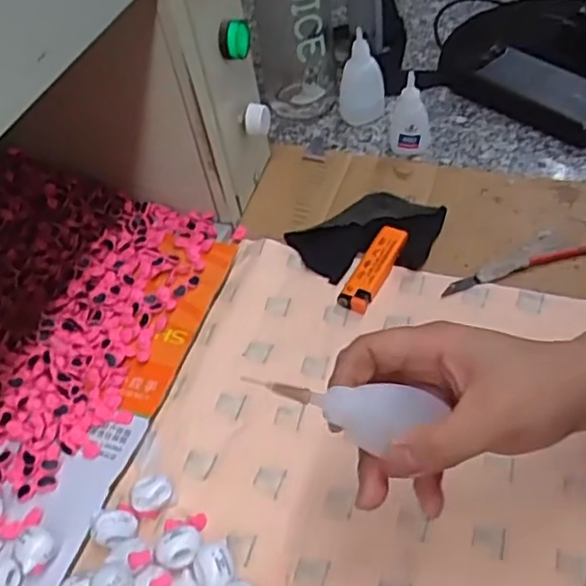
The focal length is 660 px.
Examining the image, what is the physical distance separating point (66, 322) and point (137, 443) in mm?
113

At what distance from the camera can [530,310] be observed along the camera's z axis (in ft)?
1.520

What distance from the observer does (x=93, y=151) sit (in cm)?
55.9

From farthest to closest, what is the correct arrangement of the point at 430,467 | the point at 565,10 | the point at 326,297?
the point at 565,10 → the point at 326,297 → the point at 430,467

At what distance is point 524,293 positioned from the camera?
0.470 m

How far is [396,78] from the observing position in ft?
2.167

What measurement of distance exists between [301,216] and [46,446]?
0.266 meters

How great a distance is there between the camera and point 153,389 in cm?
44.4

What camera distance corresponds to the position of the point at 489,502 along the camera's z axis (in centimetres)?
37.9

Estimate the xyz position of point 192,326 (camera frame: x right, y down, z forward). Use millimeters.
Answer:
(-72, 24, 475)

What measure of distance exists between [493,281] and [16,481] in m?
0.346

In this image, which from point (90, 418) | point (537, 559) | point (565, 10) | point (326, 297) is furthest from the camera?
point (565, 10)

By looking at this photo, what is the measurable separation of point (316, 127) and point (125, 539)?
1.370 ft

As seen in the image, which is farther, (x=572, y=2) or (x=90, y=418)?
(x=572, y=2)

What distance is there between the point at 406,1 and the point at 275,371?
1.734 ft

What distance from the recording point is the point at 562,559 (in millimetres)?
356

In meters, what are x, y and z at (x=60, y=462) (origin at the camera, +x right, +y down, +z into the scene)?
(-0.143, 0.104, 0.411)

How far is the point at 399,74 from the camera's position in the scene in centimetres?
66.0

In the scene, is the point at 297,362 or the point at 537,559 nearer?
the point at 537,559

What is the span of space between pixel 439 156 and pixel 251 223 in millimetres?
185

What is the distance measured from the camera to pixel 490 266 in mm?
482

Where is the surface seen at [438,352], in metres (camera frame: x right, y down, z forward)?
(0.066, 0.027, 0.296)

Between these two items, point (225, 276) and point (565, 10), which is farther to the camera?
point (565, 10)
